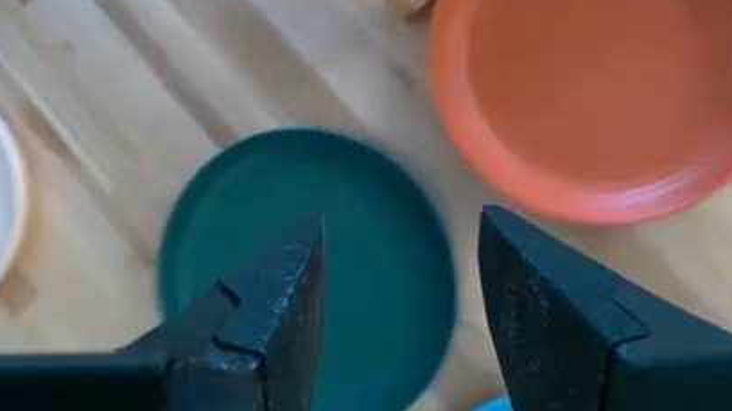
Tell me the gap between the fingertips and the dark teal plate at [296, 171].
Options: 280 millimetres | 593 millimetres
280 millimetres

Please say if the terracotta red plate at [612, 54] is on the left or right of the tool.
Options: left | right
right

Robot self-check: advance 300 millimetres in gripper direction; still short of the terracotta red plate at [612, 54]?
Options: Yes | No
No

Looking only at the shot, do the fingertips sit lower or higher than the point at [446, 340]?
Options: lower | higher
higher

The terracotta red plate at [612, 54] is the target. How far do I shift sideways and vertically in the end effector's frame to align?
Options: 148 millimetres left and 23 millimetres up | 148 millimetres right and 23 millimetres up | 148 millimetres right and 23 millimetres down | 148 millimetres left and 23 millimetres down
148 millimetres right and 23 millimetres down

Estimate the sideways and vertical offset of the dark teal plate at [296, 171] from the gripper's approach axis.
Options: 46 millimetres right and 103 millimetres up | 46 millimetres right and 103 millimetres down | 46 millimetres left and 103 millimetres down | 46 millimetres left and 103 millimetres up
46 millimetres left and 103 millimetres down

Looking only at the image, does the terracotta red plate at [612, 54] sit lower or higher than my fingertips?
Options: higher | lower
higher

